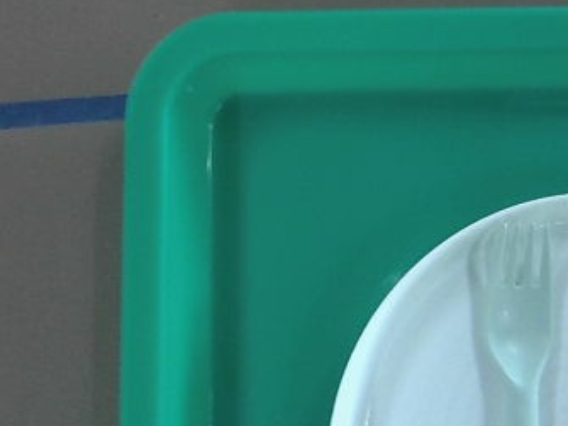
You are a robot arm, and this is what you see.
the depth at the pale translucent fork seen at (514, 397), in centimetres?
Approximately 28.0 cm.
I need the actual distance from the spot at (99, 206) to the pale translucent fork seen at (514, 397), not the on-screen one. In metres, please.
About 0.171 m, straight-line.
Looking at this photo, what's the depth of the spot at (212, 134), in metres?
Maybe 0.295 m.
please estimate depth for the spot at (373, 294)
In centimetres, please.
Somewhere near 29.2 cm.
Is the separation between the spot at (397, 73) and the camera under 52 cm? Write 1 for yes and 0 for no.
1
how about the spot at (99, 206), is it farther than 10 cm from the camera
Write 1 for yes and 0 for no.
1
